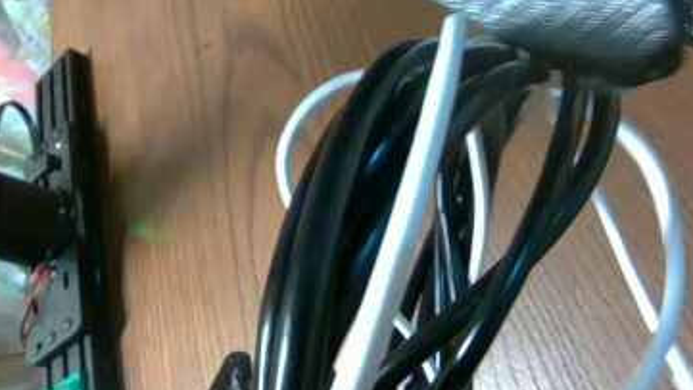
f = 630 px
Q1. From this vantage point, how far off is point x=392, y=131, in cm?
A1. It's about 9.2 centimeters away.

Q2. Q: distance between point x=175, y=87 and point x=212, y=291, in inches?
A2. ~7.1 inches

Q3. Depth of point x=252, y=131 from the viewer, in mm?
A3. Somewhere near 404 millimeters.

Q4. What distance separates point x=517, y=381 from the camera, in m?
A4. Looks like 0.261 meters.

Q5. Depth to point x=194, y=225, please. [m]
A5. It's about 0.409 meters away.

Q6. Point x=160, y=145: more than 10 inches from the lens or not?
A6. yep

